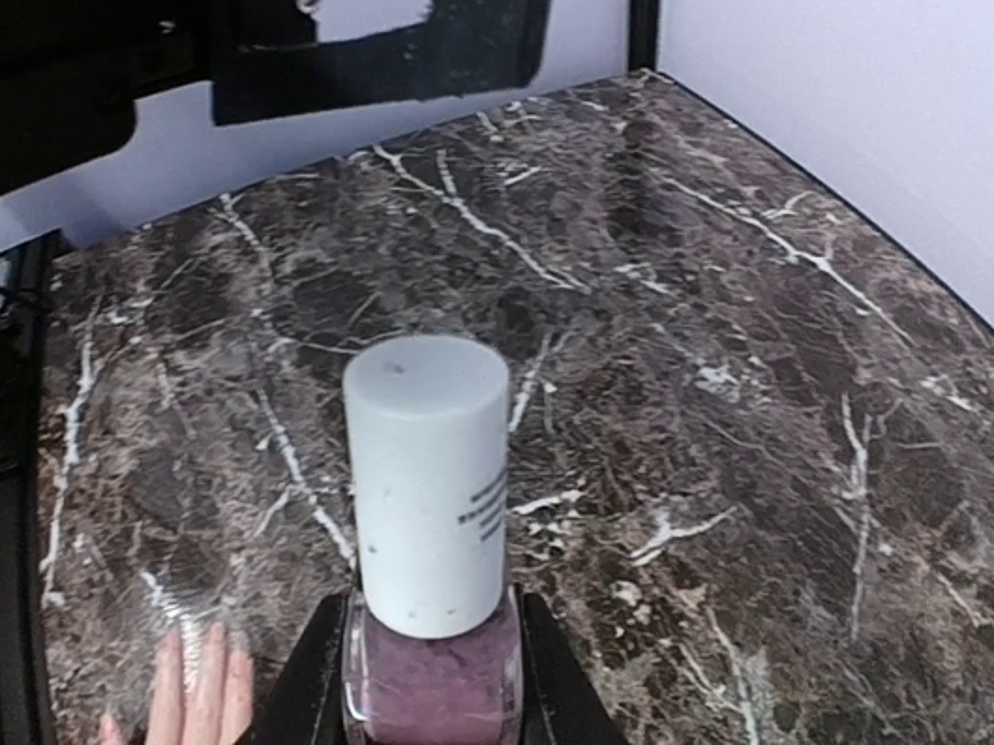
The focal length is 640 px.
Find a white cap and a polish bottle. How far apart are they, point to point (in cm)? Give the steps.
White cap: at (428, 396), depth ≈ 5.6 cm
Polish bottle: at (432, 650), depth ≈ 6.4 cm
Difference across the image ≈ 3.0 cm
Depth difference = 6.4 - 5.6 = 0.8 cm
Straight-line distance = √(difference across the image² + depth difference²) = √(3.0² + 0.8²) = 3.1 cm
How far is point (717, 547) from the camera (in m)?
0.31
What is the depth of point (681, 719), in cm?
25.1
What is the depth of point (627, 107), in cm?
65.2
